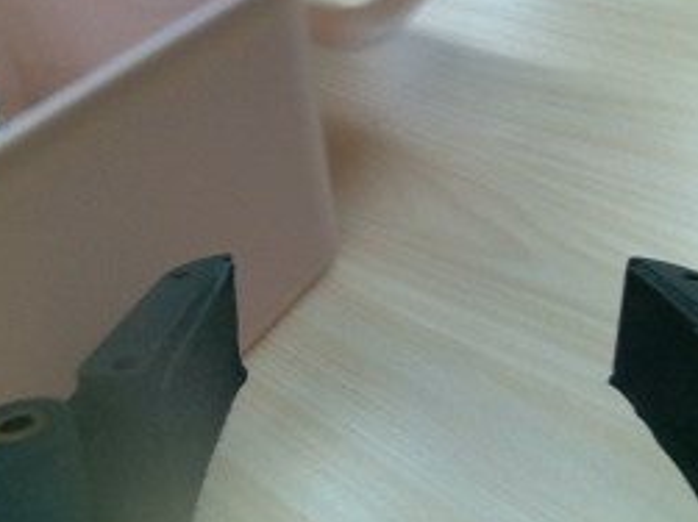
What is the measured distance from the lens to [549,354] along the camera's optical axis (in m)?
0.213

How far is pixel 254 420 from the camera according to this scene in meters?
0.210

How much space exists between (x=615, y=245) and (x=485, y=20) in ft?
0.592

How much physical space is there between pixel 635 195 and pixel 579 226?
3.2 centimetres

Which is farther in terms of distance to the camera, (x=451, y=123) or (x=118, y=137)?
(x=451, y=123)

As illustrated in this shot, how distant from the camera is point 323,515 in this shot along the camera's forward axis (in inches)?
7.36

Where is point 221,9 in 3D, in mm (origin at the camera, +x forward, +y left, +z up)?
(143, 30, 59)

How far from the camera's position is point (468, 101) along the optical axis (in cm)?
30.7

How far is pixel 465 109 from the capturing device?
30.3 cm

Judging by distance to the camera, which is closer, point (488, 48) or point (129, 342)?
point (129, 342)

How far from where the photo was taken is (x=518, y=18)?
0.351 metres

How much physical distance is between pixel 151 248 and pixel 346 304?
0.313 feet

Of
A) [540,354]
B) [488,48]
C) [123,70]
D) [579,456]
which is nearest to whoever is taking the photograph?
[123,70]

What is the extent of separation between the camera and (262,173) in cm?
18.3

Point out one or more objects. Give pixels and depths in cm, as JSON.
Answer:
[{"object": "box", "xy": [134, 176], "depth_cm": 14.3}]

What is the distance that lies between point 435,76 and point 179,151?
0.681ft

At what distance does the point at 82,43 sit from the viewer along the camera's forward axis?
0.958ft

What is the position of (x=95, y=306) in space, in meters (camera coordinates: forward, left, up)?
(0.151, 0.062, -0.011)
